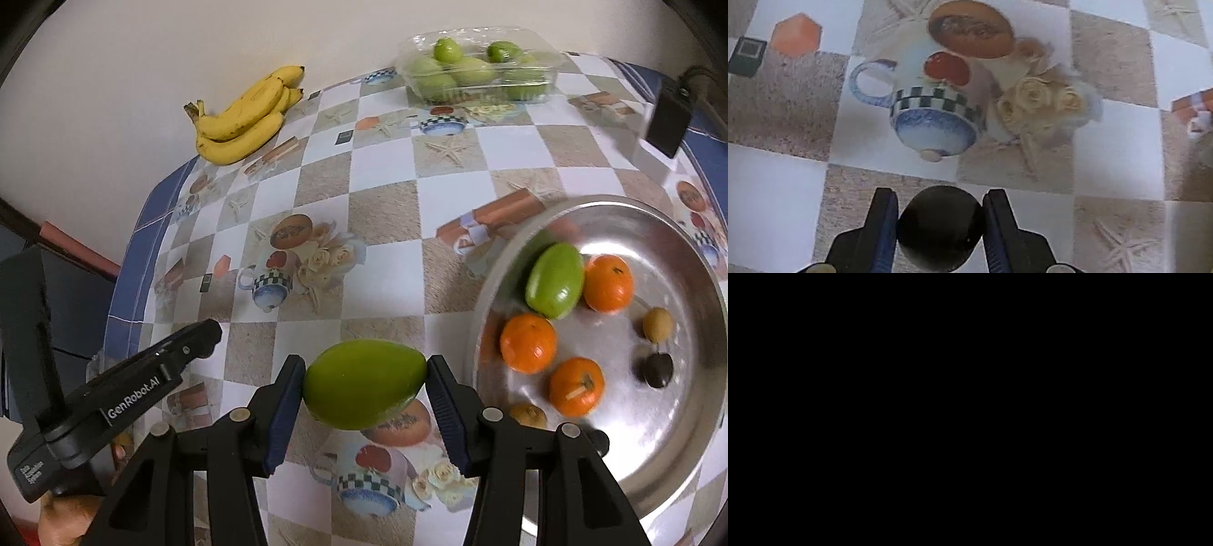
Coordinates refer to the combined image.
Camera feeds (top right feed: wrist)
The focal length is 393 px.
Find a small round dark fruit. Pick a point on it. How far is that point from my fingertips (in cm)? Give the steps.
Where the fingertips would meet: at (934, 198), depth ≈ 13.1 cm
Small round dark fruit: at (940, 238), depth ≈ 10.7 cm
Forward = object depth − fingertip depth = 10.7 − 13.1 = -2.4 cm
Right of the fingertips ≈ 0.2 cm
Down from the fingertips ≈ 0.6 cm
Total distance = √(forward² + right² + down²) = √((-2.4)² + 0.2² + 0.6²) = 2.5 cm
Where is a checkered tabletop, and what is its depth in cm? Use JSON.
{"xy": [750, 94], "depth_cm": 19.7}
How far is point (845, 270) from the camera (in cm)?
8.3
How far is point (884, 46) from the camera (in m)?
0.22
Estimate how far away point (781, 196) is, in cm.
17.9
